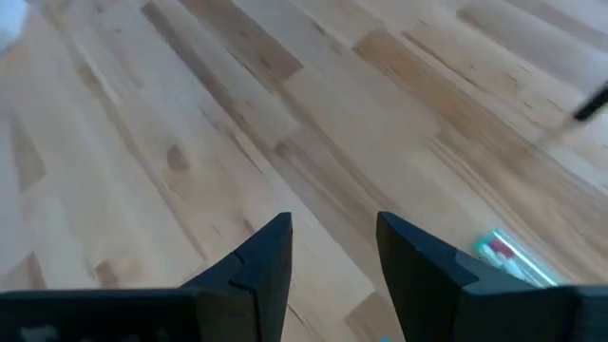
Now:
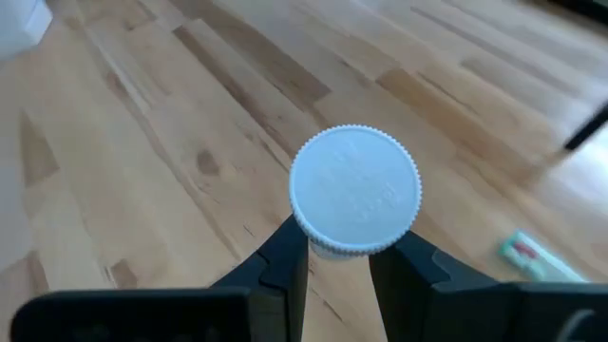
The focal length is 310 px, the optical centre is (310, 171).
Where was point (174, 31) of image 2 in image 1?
[142, 9]
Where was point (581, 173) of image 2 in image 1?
[591, 150]
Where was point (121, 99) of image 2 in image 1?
[95, 94]
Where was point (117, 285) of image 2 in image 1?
[100, 284]
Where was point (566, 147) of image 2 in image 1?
[576, 118]
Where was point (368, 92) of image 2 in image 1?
[343, 63]
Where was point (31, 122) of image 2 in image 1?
[20, 125]
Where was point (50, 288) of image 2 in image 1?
[48, 287]
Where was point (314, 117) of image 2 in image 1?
[283, 99]
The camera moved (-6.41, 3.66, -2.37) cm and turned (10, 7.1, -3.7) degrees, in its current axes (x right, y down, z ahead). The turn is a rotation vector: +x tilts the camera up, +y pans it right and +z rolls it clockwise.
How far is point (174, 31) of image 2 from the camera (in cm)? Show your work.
Match in image 1: (142, 9)
Lens distortion: small
Corrected for the turn = (142, 9) rotated by (-10, -7.1, 3.7) degrees = (114, 52)
Parallax in x = 114 - 174 = -60 px
Pixels from centre = 114 - 310 = -196 px
Depth = (focal length * move right - pixels from centre * move ahead) / parallax = (310 * (-6.41) - (-196) * (-2.37)) / (-60) = (-1987.1 - 464.52) / (-60) = -2451.62 / (-60) = 40.9 cm
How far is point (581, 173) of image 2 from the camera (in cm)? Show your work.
Match in image 1: (591, 150)
Lens distortion: small
Corrected for the turn = (591, 150) rotated by (-10, -7.1, 3.7) degrees = (529, 219)
Parallax in x = 529 - 581 = -52 px
Pixels from centre = 529 - 310 = 219 px
Depth = (focal length * move right - pixels from centre * move ahead) / parallax = (310 * (-6.41) - 219 * (-2.37)) / (-52) = (-1987.1 - (-519.03)) / (-52) = -1468.07 / (-52) = 28.2 cm
